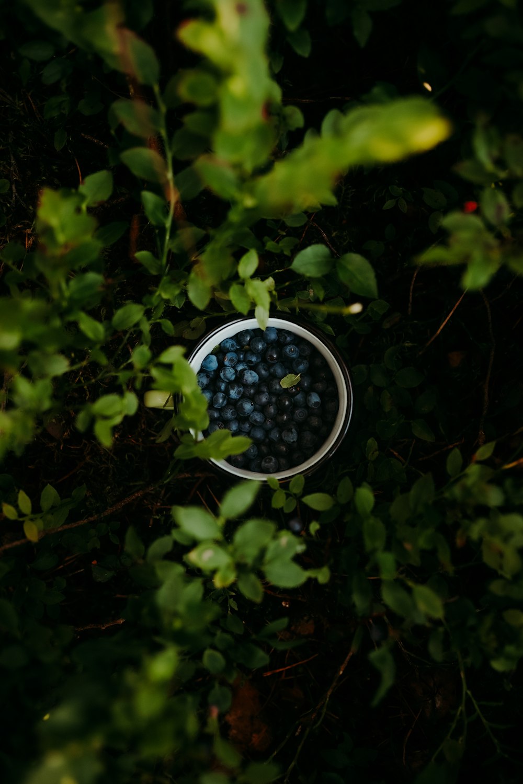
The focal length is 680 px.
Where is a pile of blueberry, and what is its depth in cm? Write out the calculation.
Location: (269, 401)
Edge pixels: (231, 338), (308, 457)
Span in the image = √((308 - 231)² + (457 - 338)²) = 142 px
Actual span ≈ 7.5 cm
Distance = focal length × actual span / span in the image = 680 × 7.5 / 142 = 35.9 cm
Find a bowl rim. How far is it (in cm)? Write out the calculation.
Location: (341, 385)
Edge pixels: (253, 316), (317, 470)
Span in the image = √((317 - 253)² + (470 - 316)²) = 167 px
Actual span ≈ 8.4 cm
Distance = focal length × actual span / span in the image = 680 × 8.4 / 167 = 34.2 cm
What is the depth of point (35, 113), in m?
0.368
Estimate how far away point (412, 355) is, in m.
0.364
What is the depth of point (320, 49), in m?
0.368
